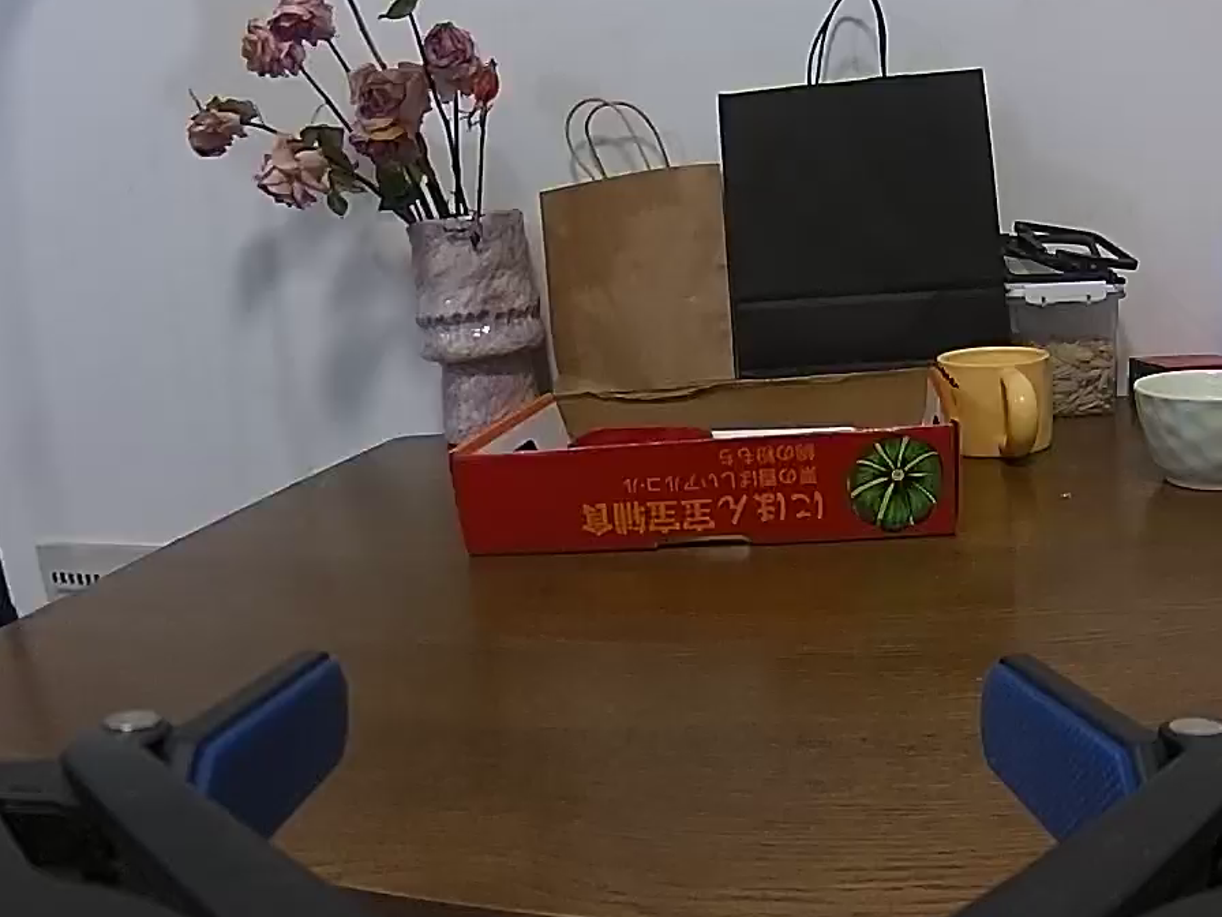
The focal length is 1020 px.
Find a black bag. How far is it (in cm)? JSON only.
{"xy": [858, 187], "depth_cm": 90.6}
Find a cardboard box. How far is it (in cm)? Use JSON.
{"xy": [805, 459], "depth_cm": 62.1}
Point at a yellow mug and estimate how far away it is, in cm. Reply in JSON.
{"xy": [994, 390], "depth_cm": 77.4}
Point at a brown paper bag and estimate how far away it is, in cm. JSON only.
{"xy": [632, 243], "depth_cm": 102.5}
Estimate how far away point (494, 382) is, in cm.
105.1
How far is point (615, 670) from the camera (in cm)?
48.2
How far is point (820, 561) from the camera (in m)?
0.597
